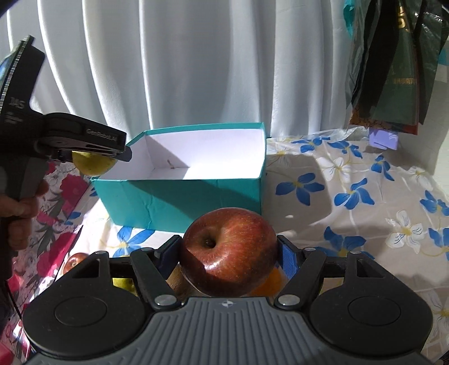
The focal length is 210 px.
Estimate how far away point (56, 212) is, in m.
0.381
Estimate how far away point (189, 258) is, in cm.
11.6
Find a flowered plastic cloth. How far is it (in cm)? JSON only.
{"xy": [337, 195], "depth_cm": 36.8}
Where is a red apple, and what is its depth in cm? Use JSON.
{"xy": [228, 251], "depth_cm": 10.9}
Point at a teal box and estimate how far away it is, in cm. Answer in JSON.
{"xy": [184, 173], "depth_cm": 49.1}
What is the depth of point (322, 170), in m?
0.439
